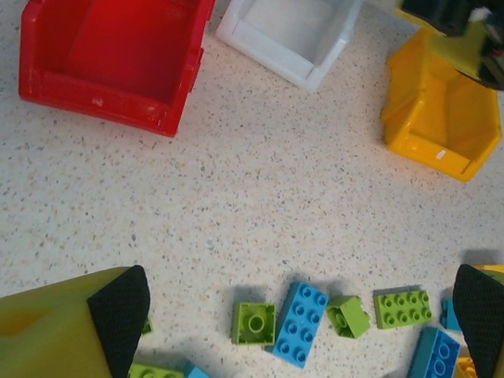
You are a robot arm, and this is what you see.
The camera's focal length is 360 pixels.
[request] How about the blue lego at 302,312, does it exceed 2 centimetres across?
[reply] Yes.
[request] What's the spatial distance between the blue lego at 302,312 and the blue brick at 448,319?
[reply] 17.8 centimetres.
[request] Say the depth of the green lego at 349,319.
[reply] 31.8 centimetres.
